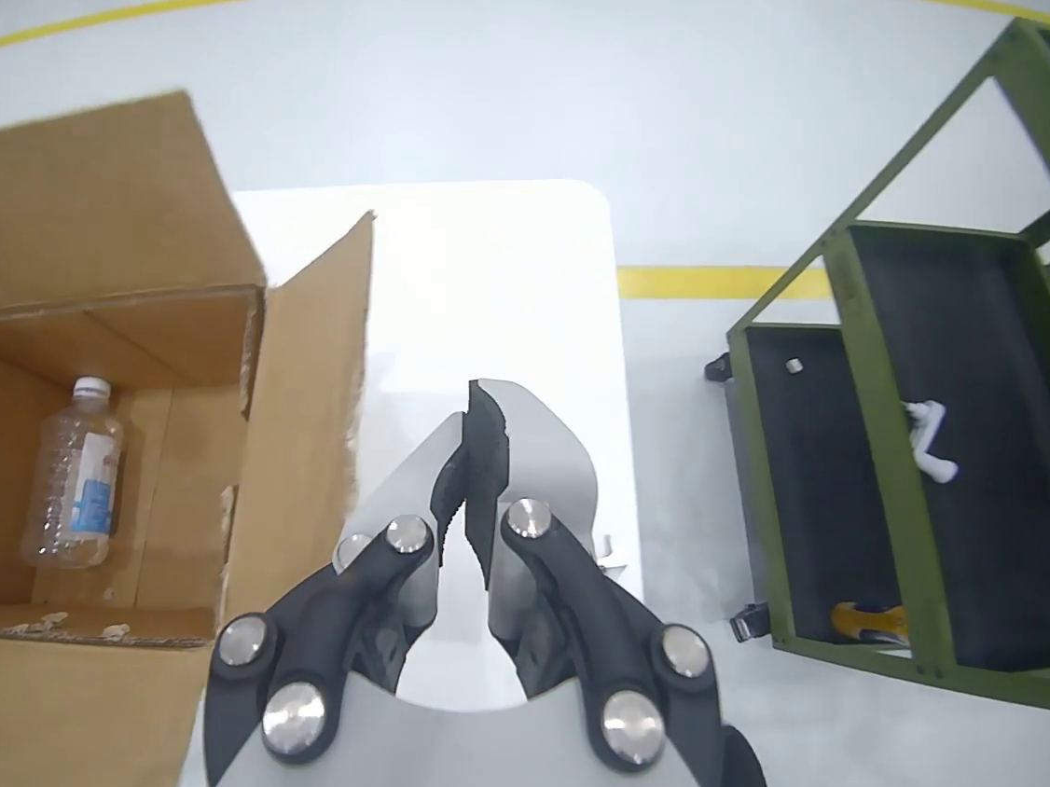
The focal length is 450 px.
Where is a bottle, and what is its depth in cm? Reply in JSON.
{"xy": [69, 513], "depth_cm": 39.7}
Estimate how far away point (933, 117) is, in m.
0.496
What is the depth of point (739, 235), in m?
1.230
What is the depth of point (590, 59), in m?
1.472
